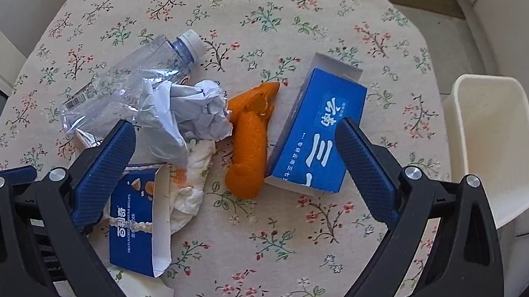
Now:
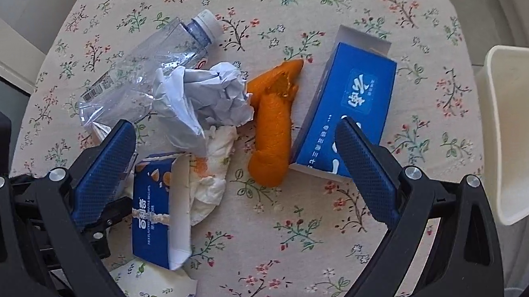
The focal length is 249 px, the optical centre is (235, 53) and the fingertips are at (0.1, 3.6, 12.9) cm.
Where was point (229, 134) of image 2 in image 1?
[208, 147]
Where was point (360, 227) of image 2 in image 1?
[332, 238]
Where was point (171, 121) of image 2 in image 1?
[158, 131]
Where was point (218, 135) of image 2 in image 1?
[198, 148]
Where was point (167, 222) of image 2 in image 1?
[149, 230]
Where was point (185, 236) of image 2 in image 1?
[166, 244]
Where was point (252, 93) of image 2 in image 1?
[231, 110]
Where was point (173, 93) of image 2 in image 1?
[160, 106]
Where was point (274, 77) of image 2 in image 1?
[253, 97]
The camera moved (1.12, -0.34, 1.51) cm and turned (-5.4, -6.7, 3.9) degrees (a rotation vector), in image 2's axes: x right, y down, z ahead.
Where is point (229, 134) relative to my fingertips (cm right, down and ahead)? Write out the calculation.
In image 1: (208, 147)
Lens distortion: small
With the camera's turn undone = (208, 147) rotated by (5.4, 6.7, -3.9) degrees = (243, 121)
Parallax in x = 243 - 229 = 14 px
Pixels from centre = 243 - 235 = 8 px
Depth = (focal length * move right - pixels from centre * move ahead) / parallax = (249 * 1.12 - 8 * 1.51) / 14 = (278.88 - 12.08) / 14 = 266.8 / 14 = 19.1 cm
Right of the camera ≈ -0.5 cm
Down from the camera ≈ 6.4 cm
Offset = (right, down, depth) - fingertips = (-0.5, 6.4, 19.1) - (0.1, 3.6, 12.9) = (-0.6, 2.8, 6.2) cm
If I closed now, would that point be between the fingertips? no
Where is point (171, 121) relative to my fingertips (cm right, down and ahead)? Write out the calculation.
In image 1: (158, 131)
Lens distortion: too large to triangulate
Estimated depth ≈ 16.4 cm
Right of the camera ≈ -4.4 cm
Down from the camera ≈ 4.7 cm
Offset = (right, down, depth) - fingertips = (-4.4, 4.7, 16.4) - (0.1, 3.6, 12.9) = (-4.5, 1.1, 3.5) cm
If I closed now, would that point be between the fingertips? no
